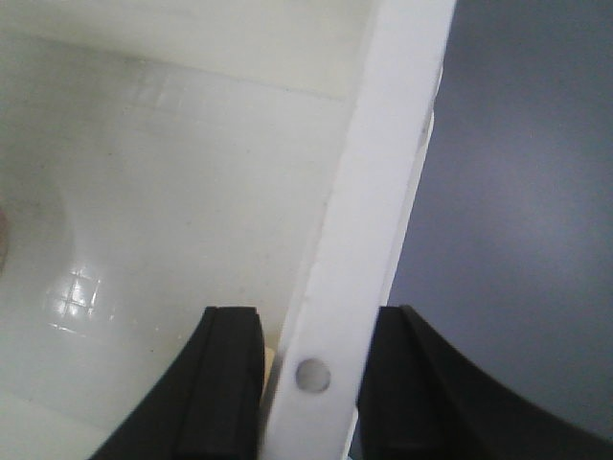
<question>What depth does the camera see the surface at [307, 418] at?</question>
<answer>78 millimeters from the camera.</answer>
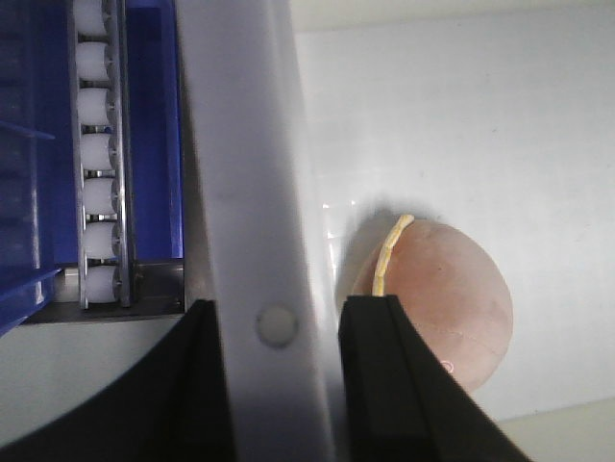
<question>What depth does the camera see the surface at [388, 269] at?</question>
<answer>241 millimeters from the camera.</answer>
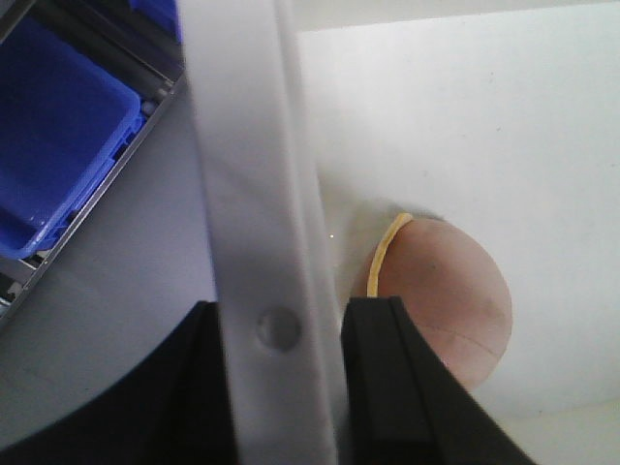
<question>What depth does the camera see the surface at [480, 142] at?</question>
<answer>315 millimeters from the camera.</answer>
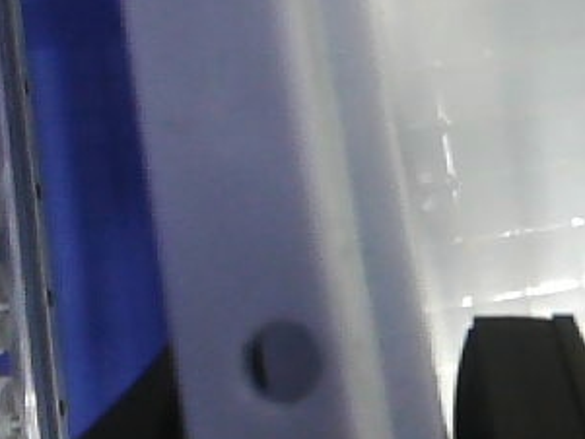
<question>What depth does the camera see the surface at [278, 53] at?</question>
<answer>68 millimeters from the camera.</answer>
